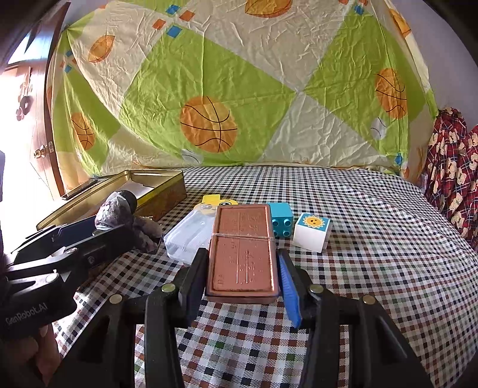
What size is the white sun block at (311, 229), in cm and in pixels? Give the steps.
Real size ≈ 4.2 cm
Edges: (306, 250), (316, 216)
Size in pixels = √((316 − 306)² + (250 − 216)²) = 35 px
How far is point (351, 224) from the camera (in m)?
0.245
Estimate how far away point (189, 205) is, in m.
0.324
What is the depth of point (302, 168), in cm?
47.2
